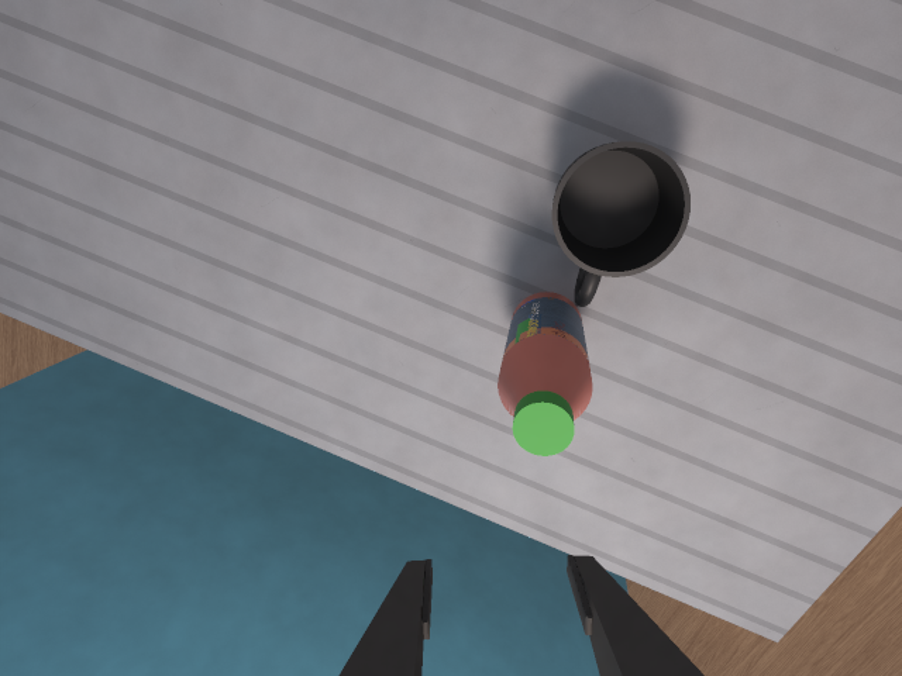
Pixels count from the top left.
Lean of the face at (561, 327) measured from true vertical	0 deg
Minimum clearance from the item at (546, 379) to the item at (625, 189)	8 millimeters
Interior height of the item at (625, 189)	64 millimeters
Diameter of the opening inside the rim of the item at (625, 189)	70 millimeters
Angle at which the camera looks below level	67 deg
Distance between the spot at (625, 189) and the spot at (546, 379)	164 millimeters
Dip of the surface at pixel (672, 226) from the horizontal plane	88 deg
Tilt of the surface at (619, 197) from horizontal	0 deg
